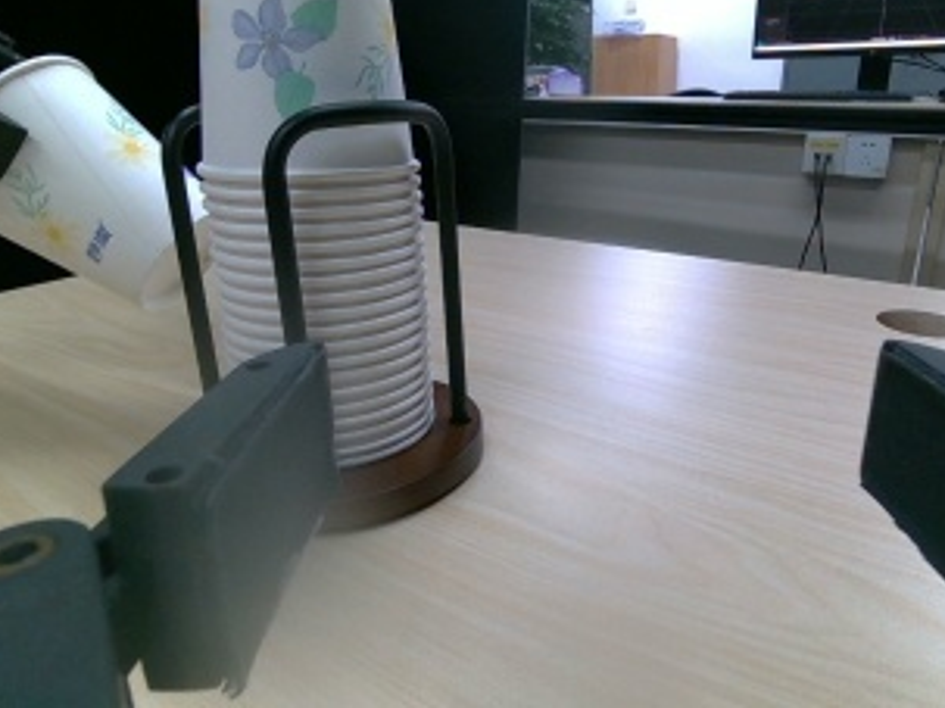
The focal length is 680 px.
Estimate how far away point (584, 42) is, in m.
4.212
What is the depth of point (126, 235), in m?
0.247
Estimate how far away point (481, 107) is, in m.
1.480
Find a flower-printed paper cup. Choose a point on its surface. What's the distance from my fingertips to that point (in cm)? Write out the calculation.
Where the fingertips would meet: at (592, 372), depth ≈ 11.2 cm
Flower-printed paper cup: at (73, 204), depth ≈ 24.3 cm
Forward = object depth − fingertip depth = 24.3 − 11.2 = 13.1 cm
Right of the fingertips ≈ -17.7 cm
Down from the fingertips ≈ -5.3 cm
Total distance = √(forward² + right² + down²) = √(13.1² + (-17.7)² + (-5.3)²) = 22.6 cm
